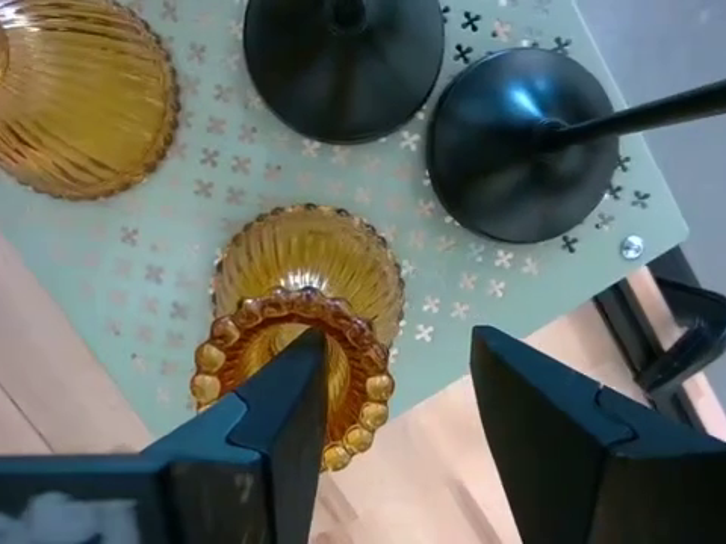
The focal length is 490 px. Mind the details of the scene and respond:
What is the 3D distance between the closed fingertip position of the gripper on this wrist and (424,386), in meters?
0.09

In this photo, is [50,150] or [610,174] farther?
[610,174]

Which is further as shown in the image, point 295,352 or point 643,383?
point 643,383

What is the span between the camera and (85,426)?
32.3cm

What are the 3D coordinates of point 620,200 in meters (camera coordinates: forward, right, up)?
(0.184, 0.097, 0.027)

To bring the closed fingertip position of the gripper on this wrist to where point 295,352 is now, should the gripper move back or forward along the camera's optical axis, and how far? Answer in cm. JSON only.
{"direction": "back", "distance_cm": 1.9}

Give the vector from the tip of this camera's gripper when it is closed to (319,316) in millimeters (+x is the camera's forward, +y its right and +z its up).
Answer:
(8, -21, 7)

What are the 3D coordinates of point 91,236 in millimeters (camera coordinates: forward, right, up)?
(174, -97, 13)

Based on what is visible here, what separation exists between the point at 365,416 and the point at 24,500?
91 mm

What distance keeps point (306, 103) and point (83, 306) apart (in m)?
0.11

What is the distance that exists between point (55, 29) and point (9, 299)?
245 millimetres

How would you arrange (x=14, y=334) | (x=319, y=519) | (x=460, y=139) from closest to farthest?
(x=460, y=139)
(x=14, y=334)
(x=319, y=519)

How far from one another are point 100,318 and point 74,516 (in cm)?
16.4

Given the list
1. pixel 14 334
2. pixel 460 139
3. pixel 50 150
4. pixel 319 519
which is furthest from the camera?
pixel 319 519

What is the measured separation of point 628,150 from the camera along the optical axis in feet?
0.59

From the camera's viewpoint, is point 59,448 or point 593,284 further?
point 59,448

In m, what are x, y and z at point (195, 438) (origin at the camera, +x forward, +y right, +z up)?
(0.061, -0.021, -0.021)

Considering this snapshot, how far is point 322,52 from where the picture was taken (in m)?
0.15

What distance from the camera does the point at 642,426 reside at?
0.06 metres

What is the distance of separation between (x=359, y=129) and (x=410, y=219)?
37 mm

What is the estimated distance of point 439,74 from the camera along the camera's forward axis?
0.17m

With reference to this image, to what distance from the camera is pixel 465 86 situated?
0.542ft

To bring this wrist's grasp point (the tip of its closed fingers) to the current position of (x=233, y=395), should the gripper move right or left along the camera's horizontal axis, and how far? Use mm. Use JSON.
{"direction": "left", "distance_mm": 30}

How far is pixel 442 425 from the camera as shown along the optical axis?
33.9cm

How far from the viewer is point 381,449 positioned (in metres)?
0.34

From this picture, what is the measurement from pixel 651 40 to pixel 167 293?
132.9 centimetres

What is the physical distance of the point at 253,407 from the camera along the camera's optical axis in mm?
69
